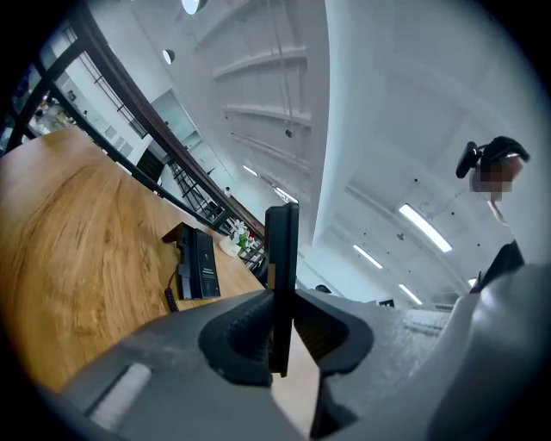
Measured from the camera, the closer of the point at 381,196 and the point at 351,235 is the point at 381,196.
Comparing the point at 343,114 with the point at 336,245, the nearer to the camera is the point at 343,114.
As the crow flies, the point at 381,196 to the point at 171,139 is 3.68 metres.
